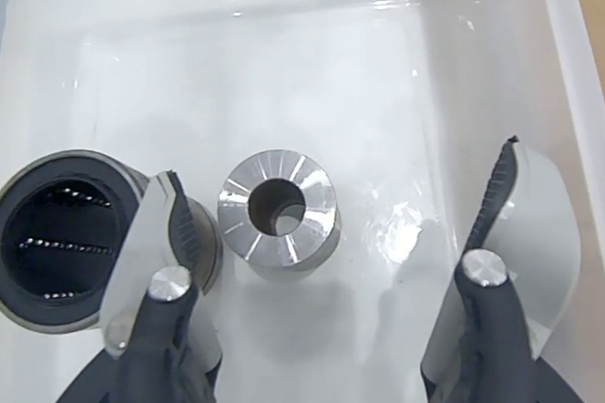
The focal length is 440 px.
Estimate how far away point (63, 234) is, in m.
0.143
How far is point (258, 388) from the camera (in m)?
0.174
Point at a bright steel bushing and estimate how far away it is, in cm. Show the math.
Location: (278, 201)
Endpoints: (279, 149), (279, 269)
Size in the image = 269 - 149 = 120 px
Actual size ~ 3.8 cm
Distance = focal length * actual size / size in the image = 440 * 3.8 / 120 = 13.9 cm
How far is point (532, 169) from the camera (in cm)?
9.7
